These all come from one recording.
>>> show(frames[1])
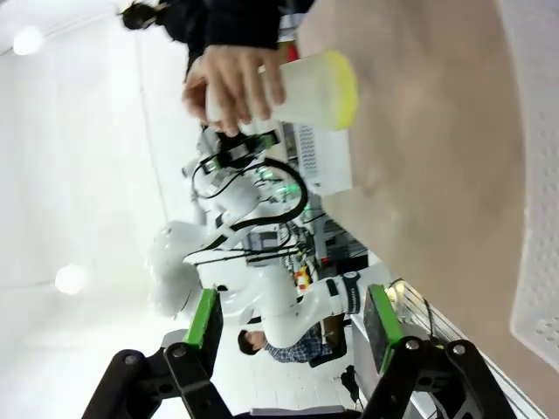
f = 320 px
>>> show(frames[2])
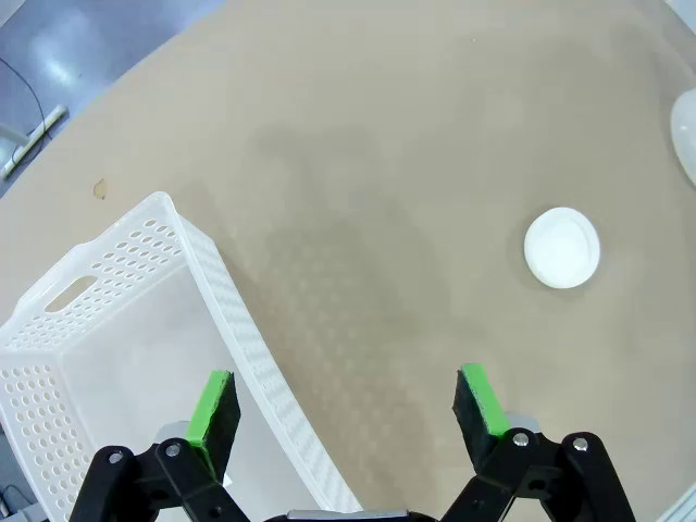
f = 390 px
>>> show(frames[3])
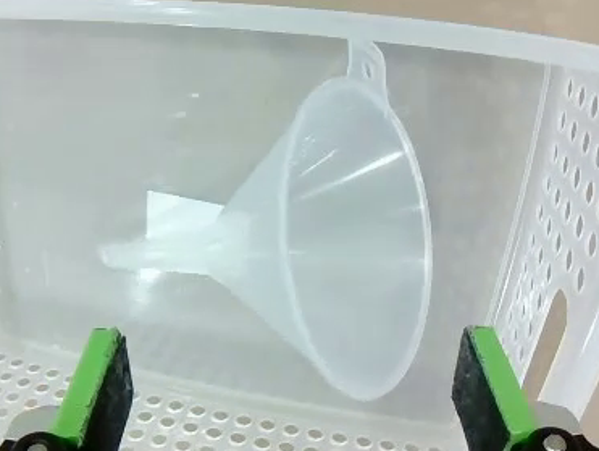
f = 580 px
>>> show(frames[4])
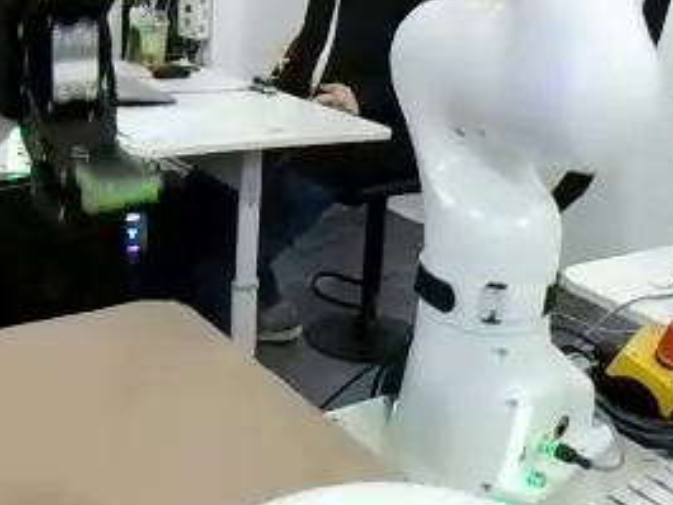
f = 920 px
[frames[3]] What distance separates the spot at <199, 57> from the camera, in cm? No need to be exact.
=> 22
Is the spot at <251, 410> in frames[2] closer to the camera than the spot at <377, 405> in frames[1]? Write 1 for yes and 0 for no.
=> 0
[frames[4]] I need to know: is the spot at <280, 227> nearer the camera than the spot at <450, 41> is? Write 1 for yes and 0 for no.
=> 0
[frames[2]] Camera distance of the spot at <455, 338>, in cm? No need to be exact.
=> 24
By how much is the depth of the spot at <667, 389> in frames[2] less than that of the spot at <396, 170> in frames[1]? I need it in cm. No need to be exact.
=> 27
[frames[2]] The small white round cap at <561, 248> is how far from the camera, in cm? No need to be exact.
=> 23
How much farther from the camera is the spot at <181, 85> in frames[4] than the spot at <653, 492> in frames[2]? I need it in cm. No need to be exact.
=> 212
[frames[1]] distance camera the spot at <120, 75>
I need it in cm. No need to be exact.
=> 392
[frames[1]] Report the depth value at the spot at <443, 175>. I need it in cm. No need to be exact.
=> 36
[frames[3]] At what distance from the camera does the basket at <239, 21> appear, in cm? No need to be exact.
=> 14
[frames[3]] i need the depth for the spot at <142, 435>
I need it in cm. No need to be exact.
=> 26
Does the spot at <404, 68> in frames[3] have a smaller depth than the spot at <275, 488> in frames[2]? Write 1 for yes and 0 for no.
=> 1
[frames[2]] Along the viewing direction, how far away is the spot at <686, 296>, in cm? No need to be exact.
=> 22
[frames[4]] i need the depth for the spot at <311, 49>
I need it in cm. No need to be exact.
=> 253
